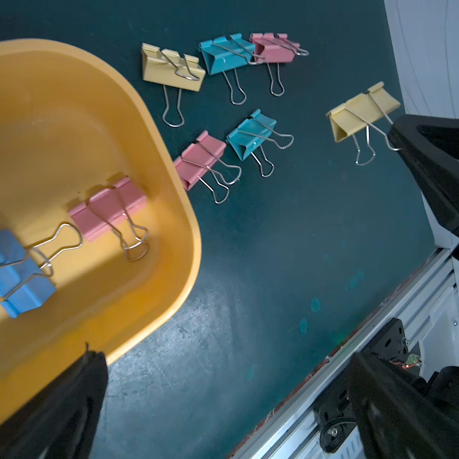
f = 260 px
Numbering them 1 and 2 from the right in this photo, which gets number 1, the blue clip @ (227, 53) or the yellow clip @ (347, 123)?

the yellow clip

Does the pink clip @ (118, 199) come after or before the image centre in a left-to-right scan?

before

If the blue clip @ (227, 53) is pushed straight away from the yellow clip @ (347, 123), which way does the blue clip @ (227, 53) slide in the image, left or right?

left

